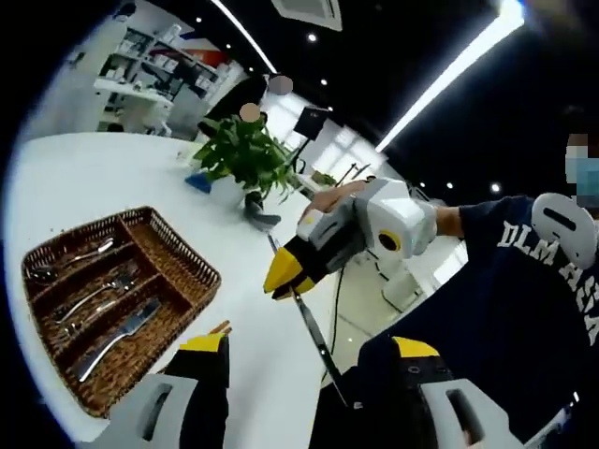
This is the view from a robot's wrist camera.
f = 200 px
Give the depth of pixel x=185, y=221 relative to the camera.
12.1 in
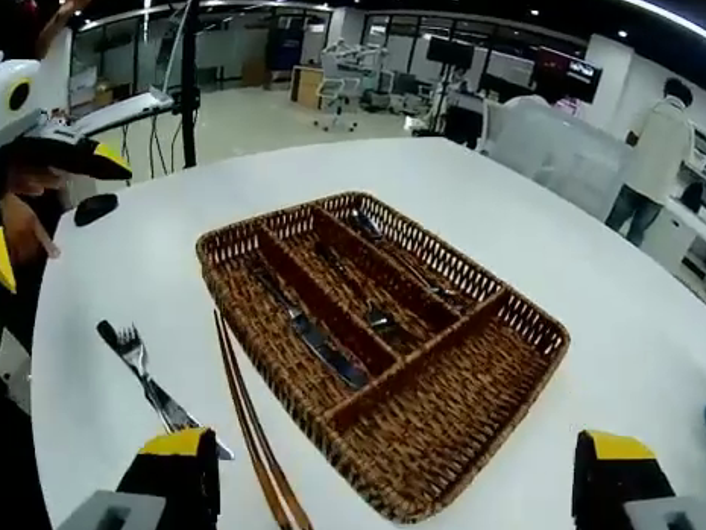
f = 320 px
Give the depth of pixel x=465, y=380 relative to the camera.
10.9 in
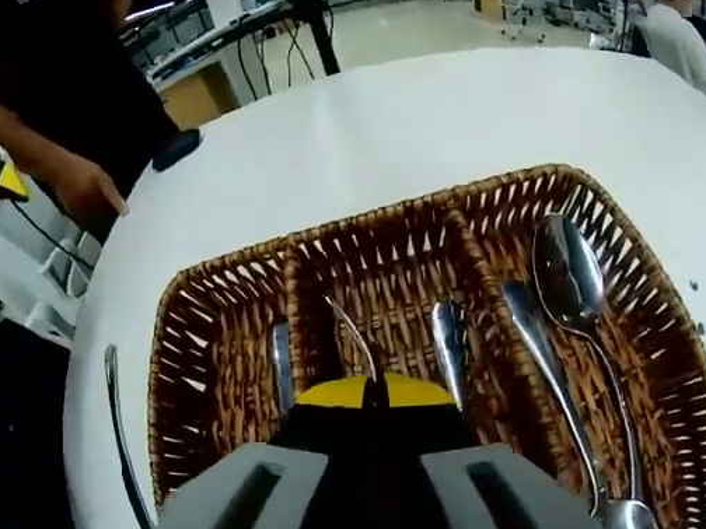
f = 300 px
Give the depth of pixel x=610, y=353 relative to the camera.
5.3 in
